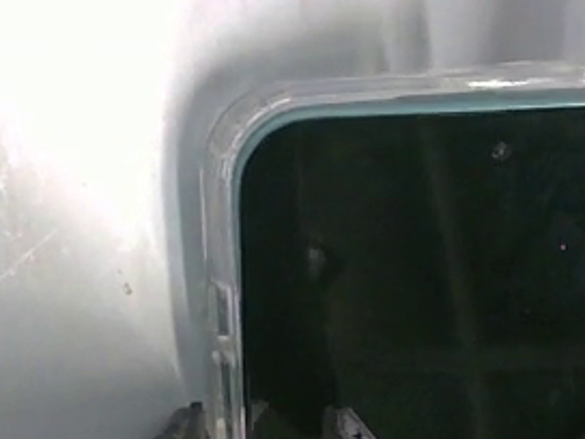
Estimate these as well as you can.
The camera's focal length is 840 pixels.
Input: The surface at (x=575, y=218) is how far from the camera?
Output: approximately 0.144 metres
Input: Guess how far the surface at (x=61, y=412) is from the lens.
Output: approximately 0.126 metres
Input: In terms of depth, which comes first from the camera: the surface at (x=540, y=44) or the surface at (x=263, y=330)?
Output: the surface at (x=263, y=330)
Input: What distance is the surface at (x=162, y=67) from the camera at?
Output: approximately 0.127 metres
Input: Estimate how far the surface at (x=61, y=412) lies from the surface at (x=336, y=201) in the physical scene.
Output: approximately 0.054 metres
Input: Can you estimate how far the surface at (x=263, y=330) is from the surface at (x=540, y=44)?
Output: approximately 0.118 metres
